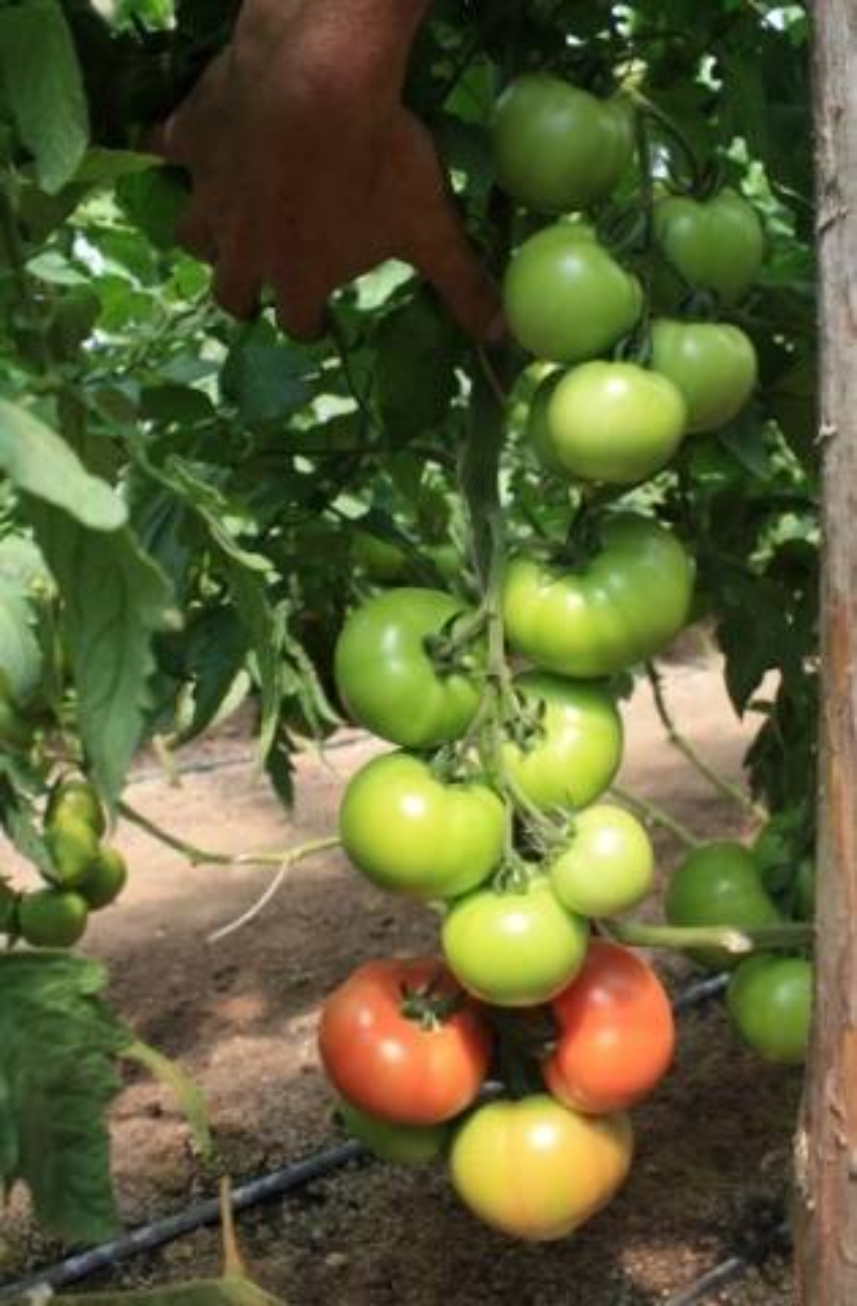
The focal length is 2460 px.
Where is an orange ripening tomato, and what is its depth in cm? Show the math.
Pixel: (540, 1165)
Opposite edges: (450, 1171), (629, 1160)
Apparent size = √((629 - 450)² + (1171 - 1160)²) = 179 px
Actual size ≈ 7.0 cm
Distance = focal length · actual size / apparent size = 2460 · 7.0 / 179 = 96.2 cm
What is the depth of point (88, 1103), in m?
0.797
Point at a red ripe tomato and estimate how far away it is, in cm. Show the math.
Pixel: (404, 1040)
Opposite edges: (338, 989), (474, 1095)
Apparent size = √((474 - 338)² + (1095 - 989)²) = 172 px
Actual size ≈ 6.8 cm
Distance = focal length · actual size / apparent size = 2460 · 6.8 / 172 = 97.3 cm
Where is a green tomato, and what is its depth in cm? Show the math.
Pixel: (602, 602)
Opposite edges: (510, 638), (692, 564)
Apparent size = √((692 - 510)² + (638 - 564)²) = 196 px
Actual size ≈ 7.3 cm
Distance = focal length · actual size / apparent size = 2460 · 7.3 / 196 = 91.6 cm
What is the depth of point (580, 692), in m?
0.934
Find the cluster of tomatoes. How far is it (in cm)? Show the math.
Pixel: (548, 727)
Opposite edges: (482, 1217), (621, 99)
Apparent size = √((621 - 482)² + (1217 - 99)²) = 1127 px
Actual size ≈ 42.1 cm
Distance = focal length · actual size / apparent size = 2460 · 42.1 / 1127 = 91.9 cm
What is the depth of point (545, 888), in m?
0.909
